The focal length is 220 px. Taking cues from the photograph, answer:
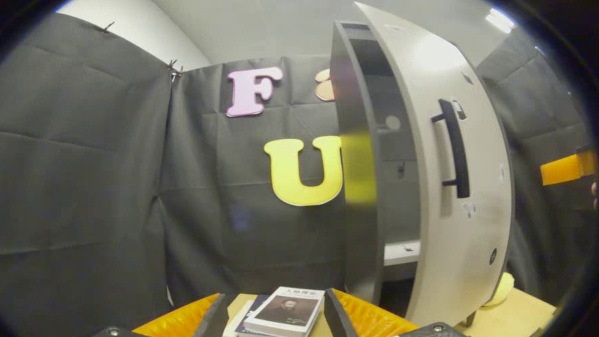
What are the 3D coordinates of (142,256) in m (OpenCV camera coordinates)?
(-0.639, 0.395, 0.633)

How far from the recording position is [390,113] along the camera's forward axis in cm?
71.9

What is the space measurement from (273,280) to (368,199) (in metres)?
0.676

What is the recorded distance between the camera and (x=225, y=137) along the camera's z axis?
37.68 inches

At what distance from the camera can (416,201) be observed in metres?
0.646

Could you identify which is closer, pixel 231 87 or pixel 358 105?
pixel 358 105

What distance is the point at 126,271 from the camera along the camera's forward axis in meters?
0.527

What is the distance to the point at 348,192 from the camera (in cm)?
63.1

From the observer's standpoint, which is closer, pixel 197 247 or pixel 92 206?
pixel 92 206

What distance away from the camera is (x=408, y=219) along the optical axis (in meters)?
0.635

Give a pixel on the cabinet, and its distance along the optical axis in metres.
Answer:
[361,164], 0.477 metres

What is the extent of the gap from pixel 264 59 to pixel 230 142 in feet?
2.061

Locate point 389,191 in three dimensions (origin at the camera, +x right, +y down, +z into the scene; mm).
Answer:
(295, 77, 655)

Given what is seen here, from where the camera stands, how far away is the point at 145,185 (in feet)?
2.510

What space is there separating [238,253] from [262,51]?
8.426 feet

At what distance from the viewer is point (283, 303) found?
549mm

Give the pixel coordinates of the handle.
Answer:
(454, 149)

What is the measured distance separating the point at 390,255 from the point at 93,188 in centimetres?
92.9

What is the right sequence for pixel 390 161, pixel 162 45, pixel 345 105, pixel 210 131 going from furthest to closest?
1. pixel 162 45
2. pixel 210 131
3. pixel 390 161
4. pixel 345 105
